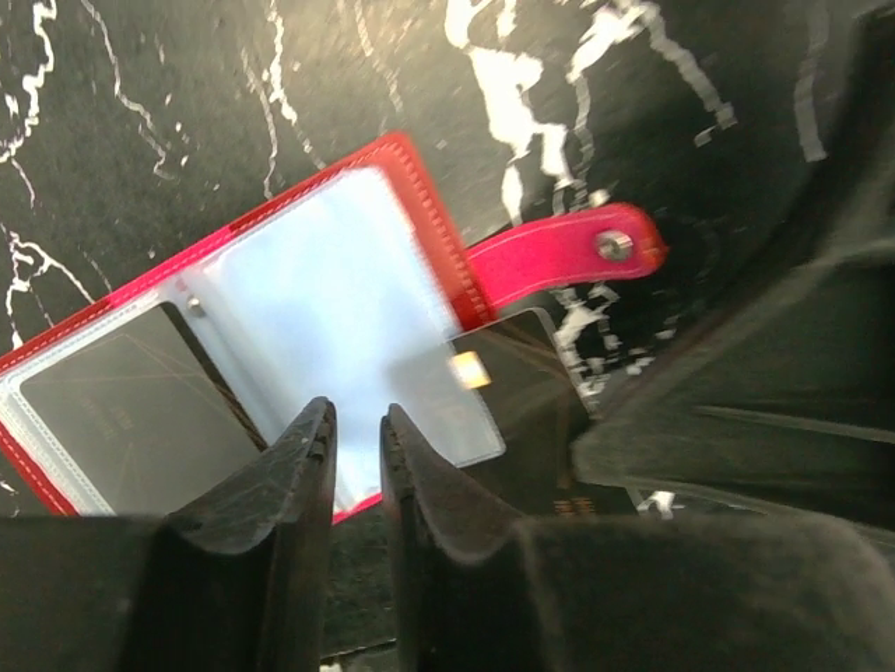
the dark red card holder at pixel (x=427, y=212) offset left or right - 2.1 centimeters right
fingertip plane to the dark red card holder at pixel (x=427, y=212) - 6.3 centimeters
